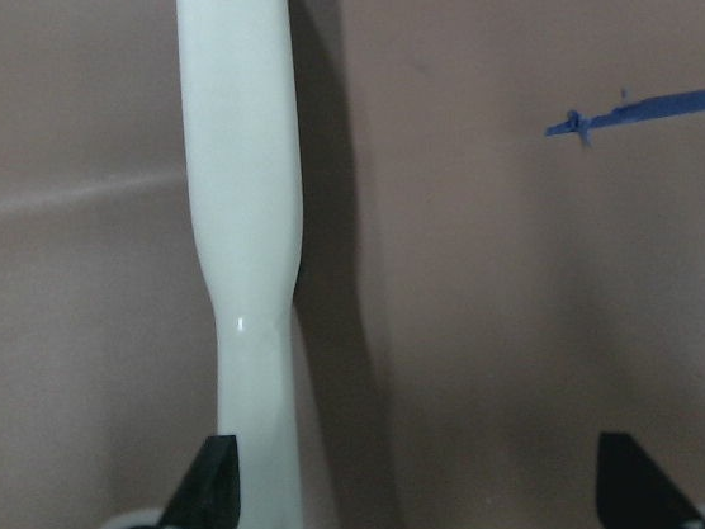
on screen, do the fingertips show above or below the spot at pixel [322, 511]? above
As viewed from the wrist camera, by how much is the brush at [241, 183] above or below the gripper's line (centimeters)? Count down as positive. -7.0
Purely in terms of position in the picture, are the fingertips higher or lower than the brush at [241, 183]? lower
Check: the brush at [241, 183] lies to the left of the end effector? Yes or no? yes
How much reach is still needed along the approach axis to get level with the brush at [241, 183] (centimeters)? 4.6
